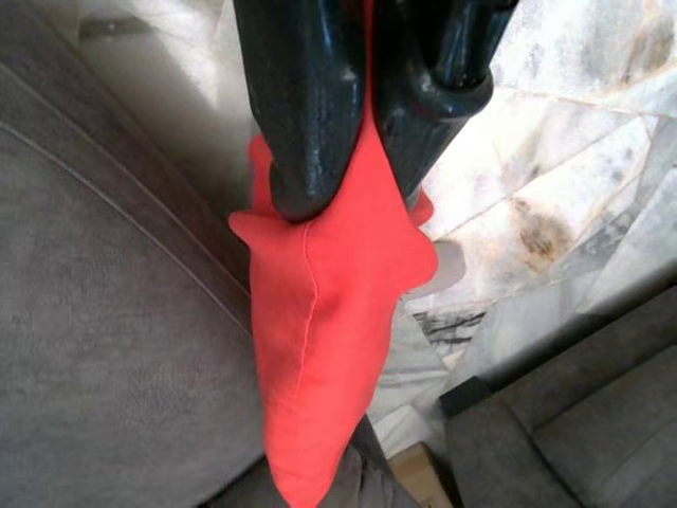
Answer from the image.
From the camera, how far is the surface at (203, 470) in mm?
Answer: Approximately 373 mm
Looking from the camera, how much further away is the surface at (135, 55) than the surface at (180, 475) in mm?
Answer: Approximately 202 mm
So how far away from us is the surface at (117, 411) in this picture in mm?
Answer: Approximately 310 mm
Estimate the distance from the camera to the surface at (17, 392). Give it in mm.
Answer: Approximately 272 mm
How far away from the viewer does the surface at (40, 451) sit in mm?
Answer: Approximately 296 mm
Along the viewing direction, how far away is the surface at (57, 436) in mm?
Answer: Approximately 296 mm
